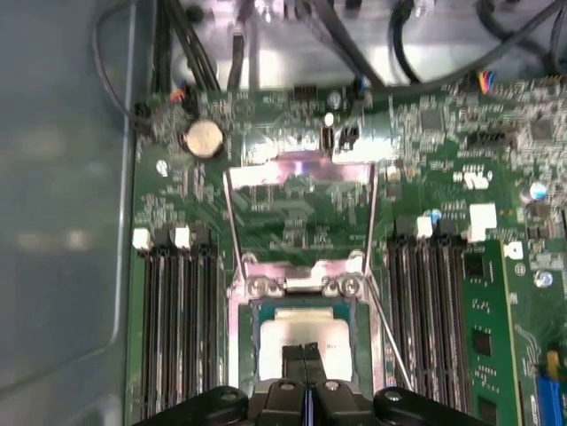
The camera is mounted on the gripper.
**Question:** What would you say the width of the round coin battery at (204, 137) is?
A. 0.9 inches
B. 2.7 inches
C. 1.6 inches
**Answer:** A

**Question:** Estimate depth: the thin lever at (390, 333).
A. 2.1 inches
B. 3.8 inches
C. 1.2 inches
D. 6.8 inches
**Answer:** D

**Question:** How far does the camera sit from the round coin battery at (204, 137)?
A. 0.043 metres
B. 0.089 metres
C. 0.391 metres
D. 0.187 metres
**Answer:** D

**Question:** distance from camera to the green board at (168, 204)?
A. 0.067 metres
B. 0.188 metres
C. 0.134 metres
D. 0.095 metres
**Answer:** B

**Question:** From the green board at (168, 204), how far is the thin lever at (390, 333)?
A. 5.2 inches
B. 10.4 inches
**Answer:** A

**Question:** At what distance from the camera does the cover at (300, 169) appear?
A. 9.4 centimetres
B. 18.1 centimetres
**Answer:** B

